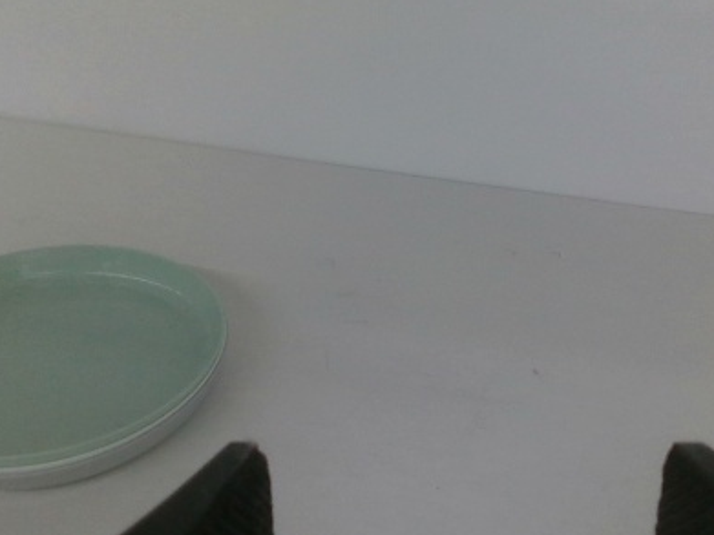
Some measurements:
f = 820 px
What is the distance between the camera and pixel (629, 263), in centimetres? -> Depth: 56.9 cm.
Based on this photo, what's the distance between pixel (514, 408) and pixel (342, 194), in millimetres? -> Close to 256 mm.
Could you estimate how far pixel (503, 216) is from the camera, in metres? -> About 0.620 m.
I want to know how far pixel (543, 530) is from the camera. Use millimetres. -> 387 mm from the camera.
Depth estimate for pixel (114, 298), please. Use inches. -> Roughly 20.9 in.
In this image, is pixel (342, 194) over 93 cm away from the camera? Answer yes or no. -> no
